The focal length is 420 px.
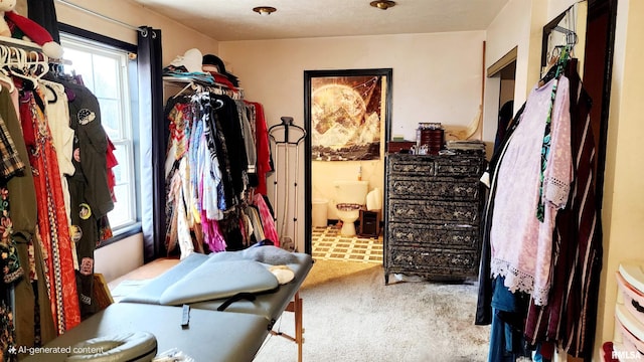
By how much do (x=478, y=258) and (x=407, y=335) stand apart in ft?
3.79

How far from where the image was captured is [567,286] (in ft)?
5.05

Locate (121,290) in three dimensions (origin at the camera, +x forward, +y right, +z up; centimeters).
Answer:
(239, -115, -63)

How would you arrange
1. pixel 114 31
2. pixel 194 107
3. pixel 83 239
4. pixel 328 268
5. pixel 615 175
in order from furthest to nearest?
pixel 328 268, pixel 194 107, pixel 114 31, pixel 83 239, pixel 615 175

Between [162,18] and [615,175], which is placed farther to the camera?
[162,18]

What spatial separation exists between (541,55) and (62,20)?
2.63 metres

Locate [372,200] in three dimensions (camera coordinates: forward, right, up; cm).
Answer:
(560, 68, -26)

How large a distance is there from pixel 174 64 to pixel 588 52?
2769mm

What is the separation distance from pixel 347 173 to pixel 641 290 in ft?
15.2

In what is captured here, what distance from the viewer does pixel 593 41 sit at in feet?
5.49

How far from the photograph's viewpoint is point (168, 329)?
137cm

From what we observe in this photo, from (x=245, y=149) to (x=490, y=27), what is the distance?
2354mm

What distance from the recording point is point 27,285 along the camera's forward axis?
1.52 metres

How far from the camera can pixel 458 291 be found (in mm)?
3615

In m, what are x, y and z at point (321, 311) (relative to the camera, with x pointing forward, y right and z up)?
(3.21, 0.00, -1.00)

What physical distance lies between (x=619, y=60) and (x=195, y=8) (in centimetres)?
268

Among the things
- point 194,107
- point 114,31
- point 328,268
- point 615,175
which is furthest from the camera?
point 328,268

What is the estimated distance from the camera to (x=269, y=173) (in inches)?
172

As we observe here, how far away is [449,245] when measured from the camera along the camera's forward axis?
11.8 feet

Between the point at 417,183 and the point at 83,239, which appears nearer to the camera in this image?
the point at 83,239

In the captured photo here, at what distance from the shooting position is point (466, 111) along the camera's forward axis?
12.9 feet

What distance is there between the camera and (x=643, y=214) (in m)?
1.49

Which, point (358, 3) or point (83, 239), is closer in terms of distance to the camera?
point (83, 239)
